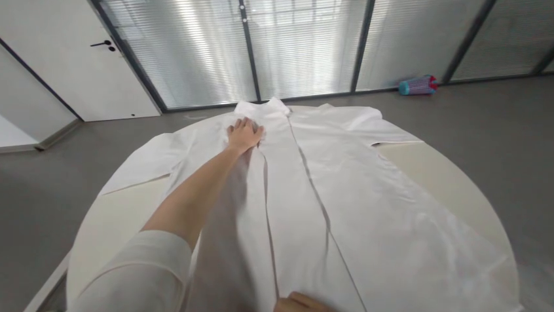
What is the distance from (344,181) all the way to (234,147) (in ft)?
0.841

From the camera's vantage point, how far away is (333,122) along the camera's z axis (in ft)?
2.007

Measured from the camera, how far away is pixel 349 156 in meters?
0.511

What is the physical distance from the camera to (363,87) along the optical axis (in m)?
2.187

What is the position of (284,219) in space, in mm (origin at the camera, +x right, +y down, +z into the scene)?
(12, 138, 387)

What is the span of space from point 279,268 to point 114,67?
2410 millimetres

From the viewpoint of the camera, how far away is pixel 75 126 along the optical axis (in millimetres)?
2244

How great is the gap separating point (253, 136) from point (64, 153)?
2.479 metres

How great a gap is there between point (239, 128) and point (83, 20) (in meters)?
2.043

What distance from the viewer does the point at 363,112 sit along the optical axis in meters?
0.630

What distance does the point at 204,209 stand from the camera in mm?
331

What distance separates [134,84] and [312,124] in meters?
2.127

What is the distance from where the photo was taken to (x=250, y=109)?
685 millimetres

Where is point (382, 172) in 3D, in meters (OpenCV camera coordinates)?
(0.225, 0.043, 0.472)

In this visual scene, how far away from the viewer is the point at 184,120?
6.805 feet

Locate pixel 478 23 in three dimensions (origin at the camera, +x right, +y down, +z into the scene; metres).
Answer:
(2.155, -1.856, 1.991)

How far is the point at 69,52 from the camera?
153.3 cm
